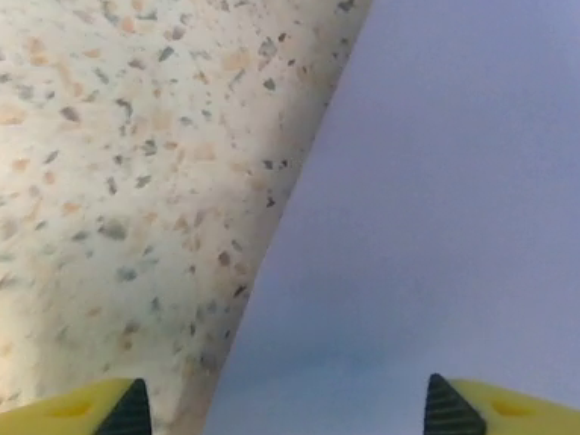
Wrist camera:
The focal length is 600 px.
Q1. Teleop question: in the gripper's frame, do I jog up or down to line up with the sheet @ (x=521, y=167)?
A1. Shift up.

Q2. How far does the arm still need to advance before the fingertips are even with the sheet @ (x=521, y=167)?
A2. About 46 millimetres, forward only.

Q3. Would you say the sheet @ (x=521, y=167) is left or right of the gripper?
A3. That's right.

